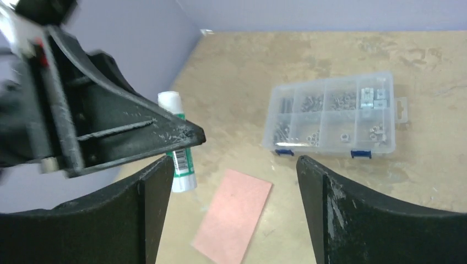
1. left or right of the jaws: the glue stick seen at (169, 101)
Left
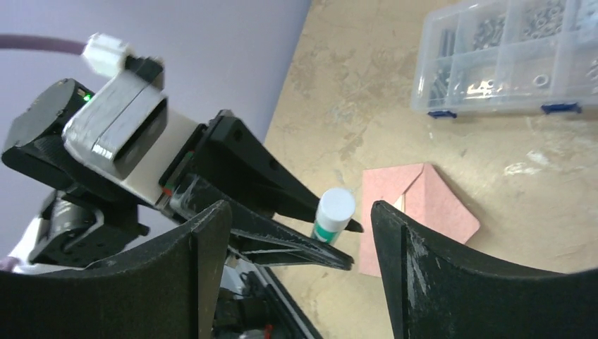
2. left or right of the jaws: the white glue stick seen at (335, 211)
Right
